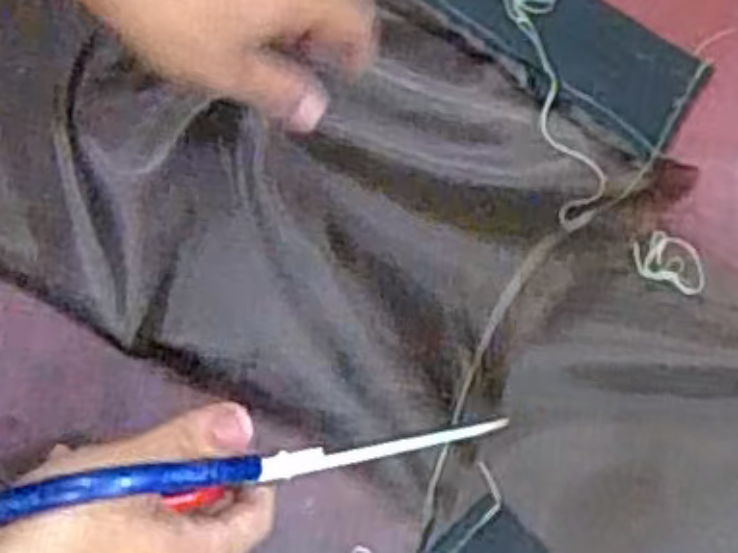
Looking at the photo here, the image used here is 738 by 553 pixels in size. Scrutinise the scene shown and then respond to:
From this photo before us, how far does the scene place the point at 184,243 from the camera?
546 mm

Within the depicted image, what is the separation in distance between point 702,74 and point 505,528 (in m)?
0.27

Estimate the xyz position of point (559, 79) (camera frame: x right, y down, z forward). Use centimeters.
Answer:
(9.9, -10.2, 58.4)

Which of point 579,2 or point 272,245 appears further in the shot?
point 579,2

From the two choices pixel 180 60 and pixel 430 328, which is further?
pixel 430 328

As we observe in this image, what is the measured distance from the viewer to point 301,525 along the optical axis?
1.784 ft

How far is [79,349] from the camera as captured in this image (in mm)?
549

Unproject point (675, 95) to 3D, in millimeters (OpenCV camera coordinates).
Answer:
(164, -97, 606)

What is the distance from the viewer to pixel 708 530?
0.56m

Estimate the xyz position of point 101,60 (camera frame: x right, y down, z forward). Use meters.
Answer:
(-0.133, -0.107, 0.554)

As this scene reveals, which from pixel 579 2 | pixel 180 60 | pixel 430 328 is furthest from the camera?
pixel 579 2

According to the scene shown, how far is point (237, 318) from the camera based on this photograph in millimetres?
540

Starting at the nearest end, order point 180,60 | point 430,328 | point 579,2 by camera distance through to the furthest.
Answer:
point 180,60 < point 430,328 < point 579,2

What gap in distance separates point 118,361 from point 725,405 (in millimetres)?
296

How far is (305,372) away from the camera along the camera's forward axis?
0.53 meters

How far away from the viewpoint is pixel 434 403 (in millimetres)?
529

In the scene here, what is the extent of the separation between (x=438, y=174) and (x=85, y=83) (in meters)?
0.18

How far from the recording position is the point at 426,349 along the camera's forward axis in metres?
0.54

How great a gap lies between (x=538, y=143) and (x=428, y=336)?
11.7cm

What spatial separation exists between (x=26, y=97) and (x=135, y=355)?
5.52 inches

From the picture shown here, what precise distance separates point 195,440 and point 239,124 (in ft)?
0.59

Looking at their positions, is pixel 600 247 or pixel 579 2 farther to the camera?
pixel 579 2

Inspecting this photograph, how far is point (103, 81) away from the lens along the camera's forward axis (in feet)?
1.82
